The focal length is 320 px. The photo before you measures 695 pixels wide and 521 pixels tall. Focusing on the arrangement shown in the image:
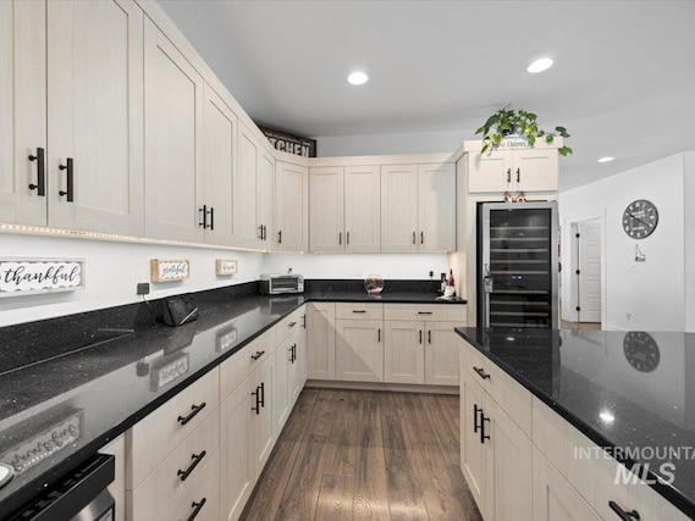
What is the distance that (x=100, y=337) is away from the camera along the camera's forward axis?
4.62 ft

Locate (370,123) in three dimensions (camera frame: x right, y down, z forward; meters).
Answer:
(0.24, -1.47, 3.48)

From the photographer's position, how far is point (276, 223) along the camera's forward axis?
10.8 feet

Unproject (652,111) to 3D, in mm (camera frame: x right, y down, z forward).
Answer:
(2957, -1449, 3286)

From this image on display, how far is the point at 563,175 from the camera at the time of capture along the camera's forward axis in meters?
5.69

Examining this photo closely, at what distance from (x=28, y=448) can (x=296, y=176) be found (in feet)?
10.3

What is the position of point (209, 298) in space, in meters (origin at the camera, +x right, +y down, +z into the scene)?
(-1.05, 0.29, 2.41)

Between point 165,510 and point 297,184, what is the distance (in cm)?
299

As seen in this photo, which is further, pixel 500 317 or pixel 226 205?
pixel 500 317

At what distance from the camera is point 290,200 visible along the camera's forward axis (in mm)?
3417

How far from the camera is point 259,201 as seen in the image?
2778mm

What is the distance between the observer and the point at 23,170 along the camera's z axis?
0.80 metres

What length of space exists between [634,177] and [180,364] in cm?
685

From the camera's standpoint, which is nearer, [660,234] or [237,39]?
[237,39]

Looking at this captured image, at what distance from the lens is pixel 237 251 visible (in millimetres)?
3016

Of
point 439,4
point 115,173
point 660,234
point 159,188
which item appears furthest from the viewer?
point 660,234

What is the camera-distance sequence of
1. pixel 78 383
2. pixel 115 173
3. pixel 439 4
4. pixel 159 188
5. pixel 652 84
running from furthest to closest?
pixel 652 84
pixel 439 4
pixel 159 188
pixel 115 173
pixel 78 383

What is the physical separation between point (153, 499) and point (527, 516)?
1.14 meters

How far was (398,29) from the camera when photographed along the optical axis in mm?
2096

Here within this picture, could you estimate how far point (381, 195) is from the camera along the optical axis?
3467mm

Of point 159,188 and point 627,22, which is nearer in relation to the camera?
point 159,188

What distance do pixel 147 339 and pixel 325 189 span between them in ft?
8.03

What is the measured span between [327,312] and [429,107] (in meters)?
2.22
